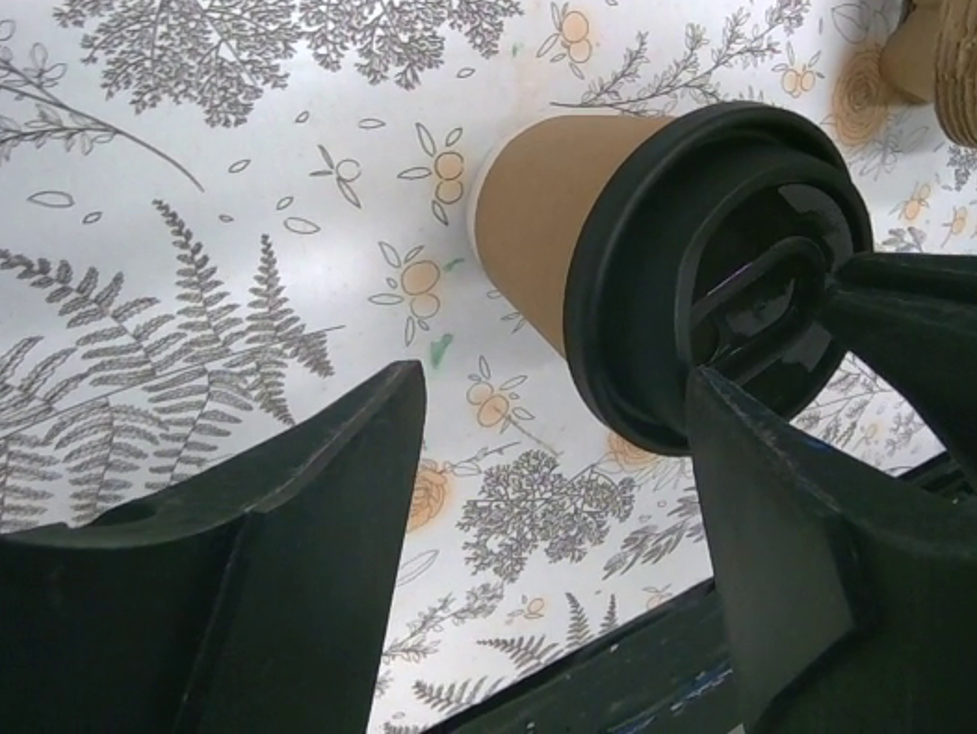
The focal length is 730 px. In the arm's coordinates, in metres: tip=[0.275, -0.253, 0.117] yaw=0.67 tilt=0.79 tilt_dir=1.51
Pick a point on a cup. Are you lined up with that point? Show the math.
Cup: pixel (537, 233)
Where the gripper would land if lowered vertically: (381, 270)
Gap right in the image ≈ 0.020 m
Gap up in the image ≈ 0.021 m
Image right, in the arm's axes = (cos(yaw), sin(yaw)) = (cos(0.67), sin(0.67)) = (0.784, 0.621)
Image up, in the arm's axes = (-sin(yaw), cos(yaw)) = (-0.621, 0.784)
Move = gap right × image right + gap up × image up = 0.020 × (0.784, 0.621) + 0.021 × (-0.621, 0.784) = (0.003, 0.029) m
New position = tip + move = (0.275, -0.253) + (0.003, 0.029) = (0.278, -0.224) m
Length of the move = √(0.003² + 0.029²) = 0.029 m
Lined up (within 0.02 m)? 0.029 ≥ 0.02, so no
